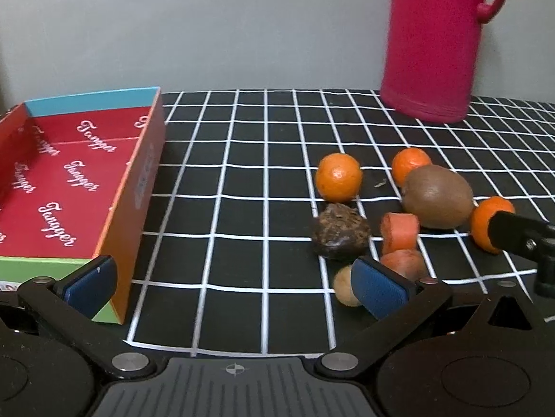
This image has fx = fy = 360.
Question: Please identify which of the dark wrinkled fruit at (340, 235) and the small round tan fruit at (340, 279) is nearest the camera. Use a full sentence.
Answer: In the comparison between the dark wrinkled fruit at (340, 235) and the small round tan fruit at (340, 279), the closer to the camera is the small round tan fruit.

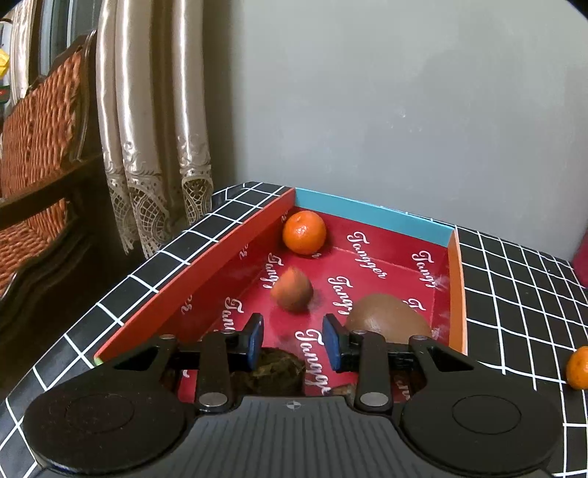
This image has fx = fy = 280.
Question: Please identify which of the brown fruit at (384, 314) and the orange at (305, 231) is nearest the camera. Use a full sentence.
Answer: In the comparison between the brown fruit at (384, 314) and the orange at (305, 231), the closer to the camera is the brown fruit.

